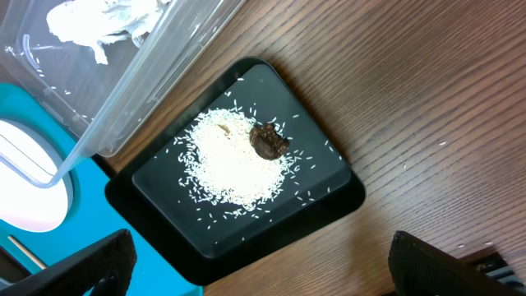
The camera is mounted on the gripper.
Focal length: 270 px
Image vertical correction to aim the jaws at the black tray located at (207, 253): down
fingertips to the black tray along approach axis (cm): 21.4
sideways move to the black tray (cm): left: 7.8
